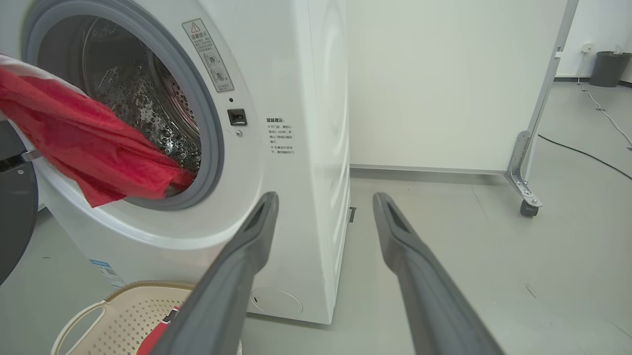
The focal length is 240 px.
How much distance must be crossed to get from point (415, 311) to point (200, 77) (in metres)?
0.334

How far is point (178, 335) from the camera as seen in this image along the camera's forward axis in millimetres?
54

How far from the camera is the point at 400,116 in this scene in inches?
33.41

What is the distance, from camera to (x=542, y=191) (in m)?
0.880

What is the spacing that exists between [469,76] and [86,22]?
921 mm

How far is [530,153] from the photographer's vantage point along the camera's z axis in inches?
32.25

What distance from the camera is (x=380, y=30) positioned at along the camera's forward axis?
723 mm

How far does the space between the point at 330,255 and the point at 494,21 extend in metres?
0.787

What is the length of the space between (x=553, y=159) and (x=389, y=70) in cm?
93.2

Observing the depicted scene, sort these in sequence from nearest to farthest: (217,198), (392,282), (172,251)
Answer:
(217,198)
(172,251)
(392,282)

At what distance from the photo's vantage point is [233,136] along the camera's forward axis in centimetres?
32.7

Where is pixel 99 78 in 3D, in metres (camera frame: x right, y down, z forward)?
(-0.408, -0.220, 0.446)

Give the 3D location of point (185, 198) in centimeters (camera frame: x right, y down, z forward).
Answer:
(-21.7, 0.8, 40.6)

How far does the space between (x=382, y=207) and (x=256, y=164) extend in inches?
10.18

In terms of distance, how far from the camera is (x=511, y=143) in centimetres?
81.1

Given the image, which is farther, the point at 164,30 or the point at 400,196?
the point at 400,196

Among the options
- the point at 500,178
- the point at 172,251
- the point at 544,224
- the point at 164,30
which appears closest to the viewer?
the point at 164,30

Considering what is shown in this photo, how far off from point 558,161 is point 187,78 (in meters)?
1.465

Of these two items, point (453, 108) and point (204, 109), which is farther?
point (453, 108)

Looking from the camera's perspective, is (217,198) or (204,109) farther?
(217,198)

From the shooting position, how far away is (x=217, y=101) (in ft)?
1.006

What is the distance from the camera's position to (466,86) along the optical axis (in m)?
0.750

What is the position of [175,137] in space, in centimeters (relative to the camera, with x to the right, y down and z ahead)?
(-28.8, -11.6, 50.1)
